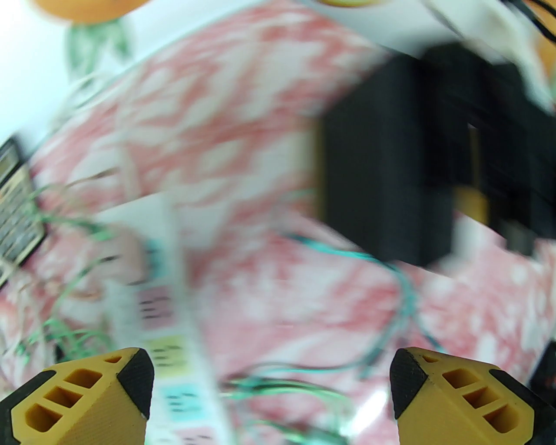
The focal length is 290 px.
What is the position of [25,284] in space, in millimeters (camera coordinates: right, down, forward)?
(-298, 75, 252)

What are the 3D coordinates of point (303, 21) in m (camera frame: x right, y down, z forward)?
(0.055, -0.328, 0.386)

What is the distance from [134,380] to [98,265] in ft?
0.74

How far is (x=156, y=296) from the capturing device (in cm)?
22.5

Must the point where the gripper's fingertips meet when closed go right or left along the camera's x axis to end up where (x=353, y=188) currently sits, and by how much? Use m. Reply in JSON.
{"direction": "right", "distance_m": 0.028}

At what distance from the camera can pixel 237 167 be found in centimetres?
29.6

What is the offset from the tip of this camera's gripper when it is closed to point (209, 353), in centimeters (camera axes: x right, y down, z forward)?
(-4.8, 7.0, 14.7)

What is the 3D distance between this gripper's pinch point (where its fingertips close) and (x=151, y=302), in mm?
162

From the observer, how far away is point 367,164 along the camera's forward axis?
0.235ft

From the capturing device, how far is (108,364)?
7.5 centimetres

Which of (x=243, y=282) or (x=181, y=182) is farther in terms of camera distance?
(x=181, y=182)

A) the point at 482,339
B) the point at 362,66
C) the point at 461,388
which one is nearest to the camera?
the point at 461,388

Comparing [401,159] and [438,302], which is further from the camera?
[438,302]

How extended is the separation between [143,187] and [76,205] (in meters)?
0.09

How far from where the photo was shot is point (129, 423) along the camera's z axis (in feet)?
0.23

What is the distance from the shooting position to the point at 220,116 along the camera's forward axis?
318 millimetres

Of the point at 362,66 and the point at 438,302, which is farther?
the point at 362,66

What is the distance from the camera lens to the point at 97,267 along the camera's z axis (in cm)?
26.1

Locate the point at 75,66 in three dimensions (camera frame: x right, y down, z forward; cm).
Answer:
(-28.0, -22.7, 29.8)

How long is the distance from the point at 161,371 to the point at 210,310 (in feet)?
0.24

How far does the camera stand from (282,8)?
40.1 centimetres

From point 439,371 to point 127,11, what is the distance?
48.5 cm

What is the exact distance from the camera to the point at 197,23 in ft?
1.27

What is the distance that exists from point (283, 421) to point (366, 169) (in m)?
0.24

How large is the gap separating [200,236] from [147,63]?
28.8 cm

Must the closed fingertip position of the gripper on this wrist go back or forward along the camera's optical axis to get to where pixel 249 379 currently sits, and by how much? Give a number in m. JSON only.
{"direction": "forward", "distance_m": 0.140}

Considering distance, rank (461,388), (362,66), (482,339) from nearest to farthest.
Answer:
1. (461,388)
2. (482,339)
3. (362,66)
